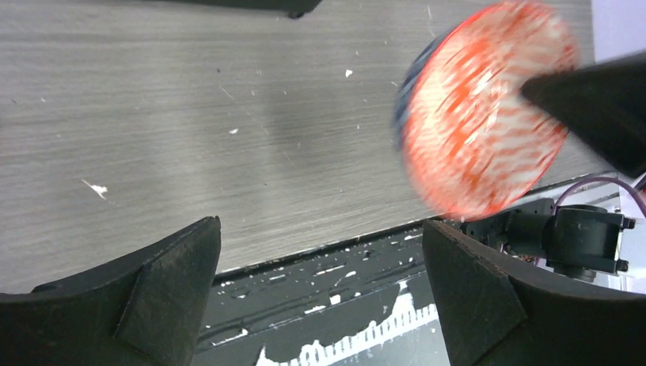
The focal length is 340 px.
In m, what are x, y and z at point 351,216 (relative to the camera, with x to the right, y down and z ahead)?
(0.033, 0.040, 0.401)

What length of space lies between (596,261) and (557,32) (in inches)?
12.47

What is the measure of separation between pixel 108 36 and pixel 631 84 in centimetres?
37.3

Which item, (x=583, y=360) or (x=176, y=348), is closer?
(x=583, y=360)

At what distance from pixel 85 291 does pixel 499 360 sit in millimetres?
97

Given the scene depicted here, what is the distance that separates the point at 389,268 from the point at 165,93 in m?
0.32

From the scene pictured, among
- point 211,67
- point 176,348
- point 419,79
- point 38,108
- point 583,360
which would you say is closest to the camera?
point 583,360

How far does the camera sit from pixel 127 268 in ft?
0.29

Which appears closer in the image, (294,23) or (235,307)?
(235,307)

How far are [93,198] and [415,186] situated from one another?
0.35 metres

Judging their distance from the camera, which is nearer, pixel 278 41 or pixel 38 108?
pixel 38 108

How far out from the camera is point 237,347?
344 millimetres

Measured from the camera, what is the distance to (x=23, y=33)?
0.27 m

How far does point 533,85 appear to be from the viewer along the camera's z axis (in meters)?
0.20

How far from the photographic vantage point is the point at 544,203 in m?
0.55

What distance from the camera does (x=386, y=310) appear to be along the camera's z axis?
421 mm

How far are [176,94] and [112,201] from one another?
11.2 centimetres

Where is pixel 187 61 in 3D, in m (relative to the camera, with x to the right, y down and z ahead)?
(-0.129, -0.115, 0.325)

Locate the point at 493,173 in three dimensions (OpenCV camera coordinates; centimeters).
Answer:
(10.0, -0.5, 20.0)

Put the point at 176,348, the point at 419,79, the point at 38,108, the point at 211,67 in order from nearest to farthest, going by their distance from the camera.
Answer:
the point at 176,348, the point at 419,79, the point at 38,108, the point at 211,67

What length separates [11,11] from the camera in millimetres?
271

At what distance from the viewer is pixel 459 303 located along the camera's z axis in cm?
10.8

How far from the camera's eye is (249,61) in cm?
35.0
